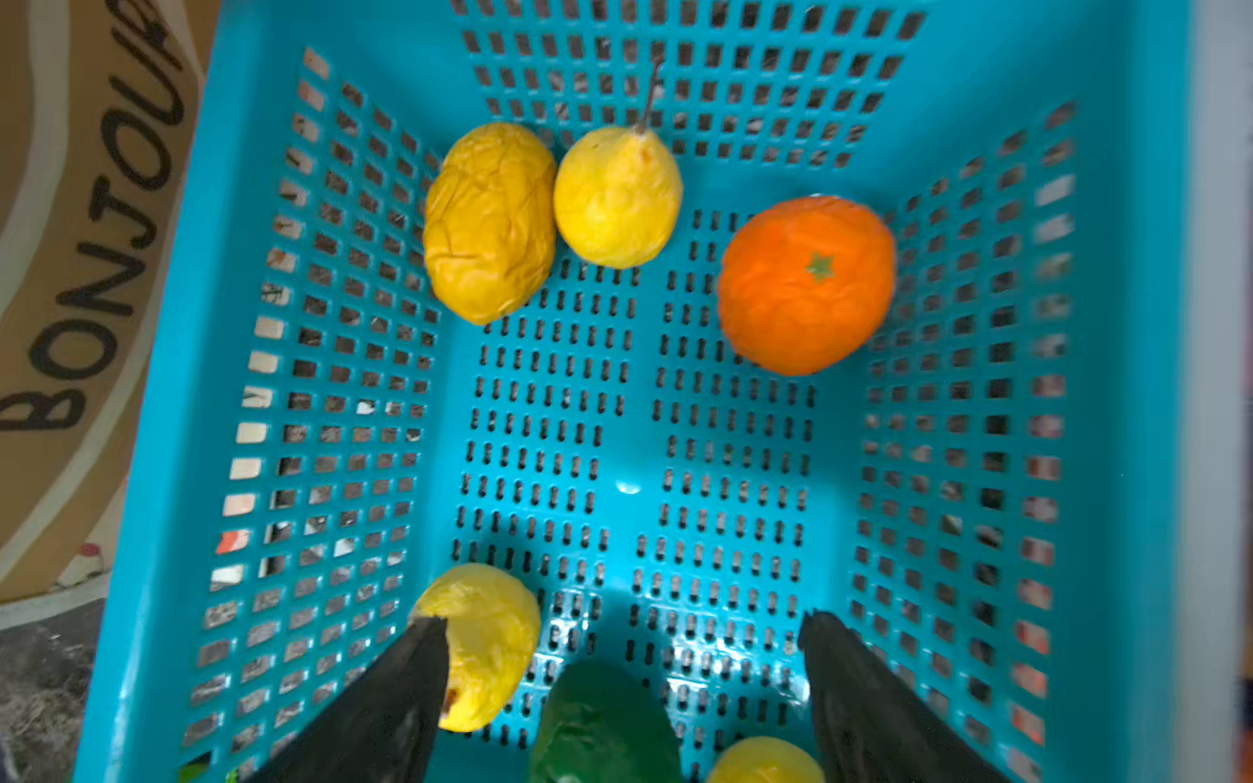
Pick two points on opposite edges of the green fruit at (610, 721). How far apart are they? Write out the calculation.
True size: about 4.9 cm
Opposite edges: (540, 721), (669, 721)
Size in the image = 669 - 540 = 129 px
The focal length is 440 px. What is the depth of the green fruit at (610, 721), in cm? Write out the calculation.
Distance = focal length * true size / size in the image = 440 * 4.9 / 129 = 16.7 cm
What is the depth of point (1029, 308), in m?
0.128
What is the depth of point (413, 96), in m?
0.179
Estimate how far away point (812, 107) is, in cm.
17.7
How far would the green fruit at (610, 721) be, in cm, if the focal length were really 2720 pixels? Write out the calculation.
Distance = focal length * true size / size in the image = 2720 * 4.9 / 129 = 103.3 cm
